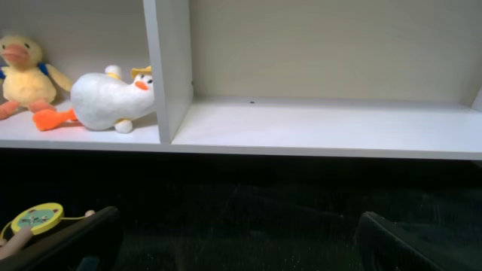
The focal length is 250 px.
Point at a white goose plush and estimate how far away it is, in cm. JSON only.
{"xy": [111, 102], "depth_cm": 31.8}
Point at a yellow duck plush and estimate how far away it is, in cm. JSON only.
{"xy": [28, 89], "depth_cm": 36.9}
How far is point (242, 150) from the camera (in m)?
0.32
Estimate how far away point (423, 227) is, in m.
0.31
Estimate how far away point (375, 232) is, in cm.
8.5
